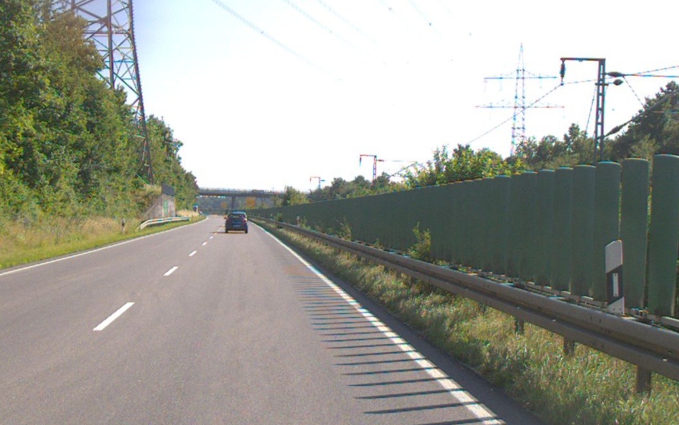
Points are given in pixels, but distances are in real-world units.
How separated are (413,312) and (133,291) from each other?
22.4 feet

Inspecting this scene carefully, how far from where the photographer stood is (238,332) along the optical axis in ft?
45.3

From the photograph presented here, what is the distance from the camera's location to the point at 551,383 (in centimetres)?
931

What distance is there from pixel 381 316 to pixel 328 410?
797 cm

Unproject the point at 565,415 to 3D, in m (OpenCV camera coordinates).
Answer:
(1.69, 1.45, 8.16)

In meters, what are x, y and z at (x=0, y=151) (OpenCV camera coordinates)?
(-13.51, -2.31, 42.18)

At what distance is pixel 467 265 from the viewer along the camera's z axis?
15.8 m

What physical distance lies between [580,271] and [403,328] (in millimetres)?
4524

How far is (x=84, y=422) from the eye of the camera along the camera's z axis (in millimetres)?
7792

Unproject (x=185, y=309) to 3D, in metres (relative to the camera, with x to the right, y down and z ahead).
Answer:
(-2.45, 1.47, 16.96)

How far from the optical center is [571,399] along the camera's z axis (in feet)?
27.9

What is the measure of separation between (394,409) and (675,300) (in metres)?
2.33

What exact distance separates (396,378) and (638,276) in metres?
2.43

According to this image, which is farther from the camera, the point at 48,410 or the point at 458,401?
the point at 458,401

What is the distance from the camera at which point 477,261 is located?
15.1 metres

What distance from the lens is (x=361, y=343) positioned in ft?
42.5

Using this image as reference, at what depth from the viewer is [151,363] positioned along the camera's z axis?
1089 cm

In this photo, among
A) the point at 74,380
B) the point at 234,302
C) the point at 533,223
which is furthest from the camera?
the point at 234,302

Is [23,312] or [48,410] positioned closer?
[48,410]

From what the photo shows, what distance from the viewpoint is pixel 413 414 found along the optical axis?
8388mm

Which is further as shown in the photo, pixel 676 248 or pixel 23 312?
pixel 23 312

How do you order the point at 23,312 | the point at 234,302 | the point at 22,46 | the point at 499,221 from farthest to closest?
the point at 22,46, the point at 234,302, the point at 23,312, the point at 499,221

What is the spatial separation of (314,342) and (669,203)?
5545 millimetres
